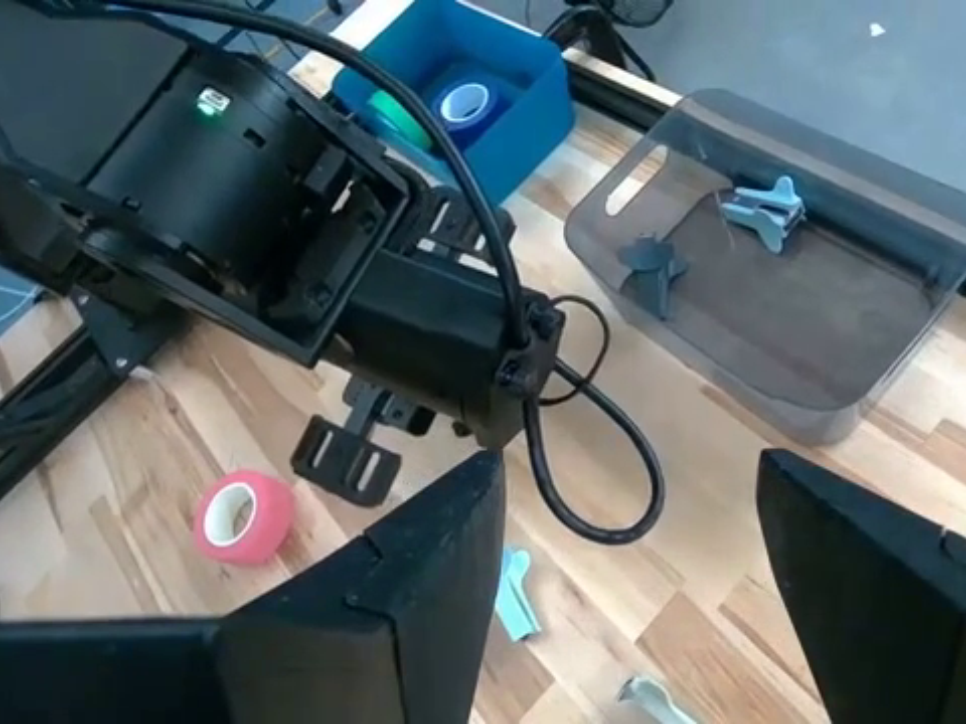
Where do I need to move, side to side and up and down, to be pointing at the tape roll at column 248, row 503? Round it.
25cm to the left and 20cm down

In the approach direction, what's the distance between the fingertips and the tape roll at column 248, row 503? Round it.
30cm

